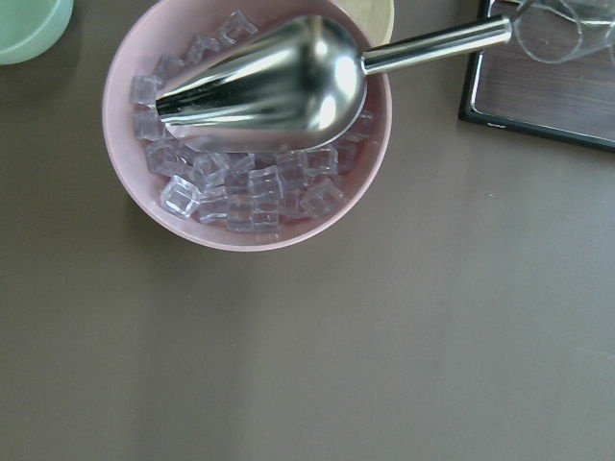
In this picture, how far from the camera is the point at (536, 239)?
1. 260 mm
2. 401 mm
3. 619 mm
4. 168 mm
2. 401 mm
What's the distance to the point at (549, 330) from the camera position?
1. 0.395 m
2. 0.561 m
1. 0.395 m
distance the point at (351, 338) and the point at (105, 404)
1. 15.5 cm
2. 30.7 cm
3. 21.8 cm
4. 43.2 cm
3. 21.8 cm
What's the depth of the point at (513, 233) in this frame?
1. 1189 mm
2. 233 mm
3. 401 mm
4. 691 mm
3. 401 mm
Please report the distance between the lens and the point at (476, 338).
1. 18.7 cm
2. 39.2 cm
2. 39.2 cm
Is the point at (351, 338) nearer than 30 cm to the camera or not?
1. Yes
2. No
2. No
